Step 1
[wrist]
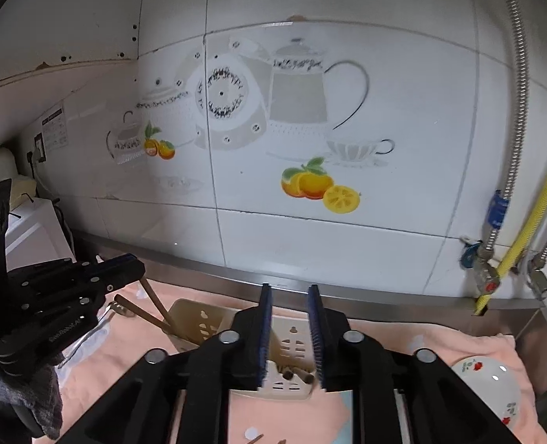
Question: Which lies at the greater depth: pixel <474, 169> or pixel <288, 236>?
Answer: pixel <288, 236>

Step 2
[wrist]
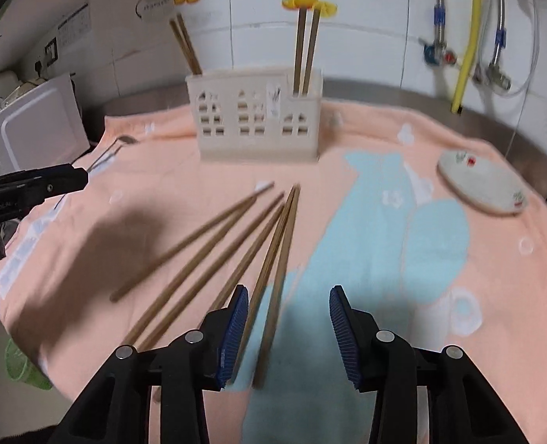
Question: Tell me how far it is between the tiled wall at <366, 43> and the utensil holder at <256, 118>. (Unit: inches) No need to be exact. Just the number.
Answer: 10

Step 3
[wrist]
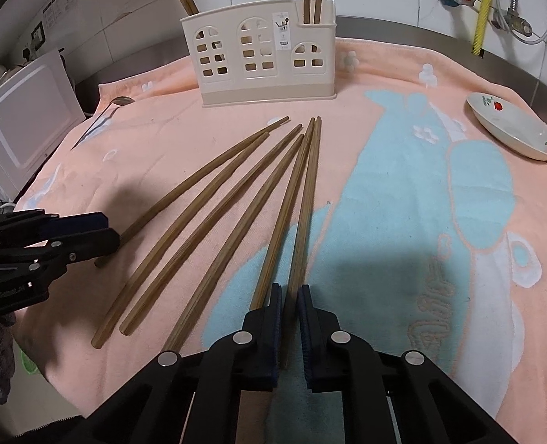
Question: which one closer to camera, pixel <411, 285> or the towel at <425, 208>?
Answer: pixel <411, 285>

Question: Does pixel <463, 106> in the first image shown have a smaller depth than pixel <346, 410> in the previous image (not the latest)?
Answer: nope

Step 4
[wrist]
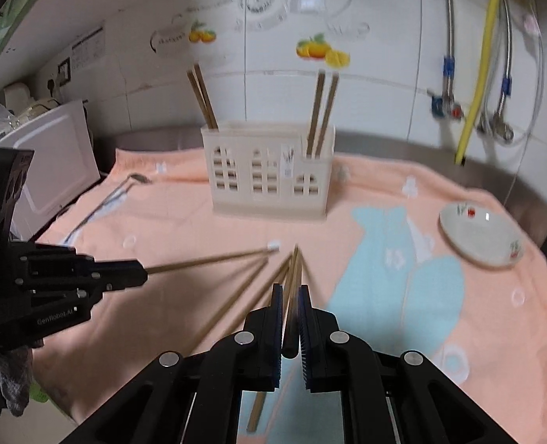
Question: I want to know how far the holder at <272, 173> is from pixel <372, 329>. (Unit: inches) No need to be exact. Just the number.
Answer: 10

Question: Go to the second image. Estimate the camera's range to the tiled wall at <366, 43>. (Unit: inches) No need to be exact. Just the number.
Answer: 13

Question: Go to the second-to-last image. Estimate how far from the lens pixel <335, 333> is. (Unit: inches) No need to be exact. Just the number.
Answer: 3

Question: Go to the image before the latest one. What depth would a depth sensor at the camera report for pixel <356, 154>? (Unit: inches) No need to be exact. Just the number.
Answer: 8

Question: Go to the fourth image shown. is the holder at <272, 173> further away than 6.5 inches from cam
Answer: yep

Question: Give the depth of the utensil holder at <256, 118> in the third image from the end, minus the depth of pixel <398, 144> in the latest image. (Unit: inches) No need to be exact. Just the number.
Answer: -3

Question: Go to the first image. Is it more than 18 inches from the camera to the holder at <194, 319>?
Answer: nope

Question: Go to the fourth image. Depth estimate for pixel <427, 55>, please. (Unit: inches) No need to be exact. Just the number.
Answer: 12

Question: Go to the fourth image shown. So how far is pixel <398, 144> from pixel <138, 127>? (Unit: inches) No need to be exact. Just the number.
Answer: 24

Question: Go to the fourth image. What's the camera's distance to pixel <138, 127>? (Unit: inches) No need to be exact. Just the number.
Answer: 21

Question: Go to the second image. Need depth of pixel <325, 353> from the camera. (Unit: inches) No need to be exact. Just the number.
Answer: 6

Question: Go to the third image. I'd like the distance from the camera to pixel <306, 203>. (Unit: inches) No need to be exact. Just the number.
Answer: 7

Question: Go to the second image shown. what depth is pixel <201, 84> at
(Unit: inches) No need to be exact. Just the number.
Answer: 11

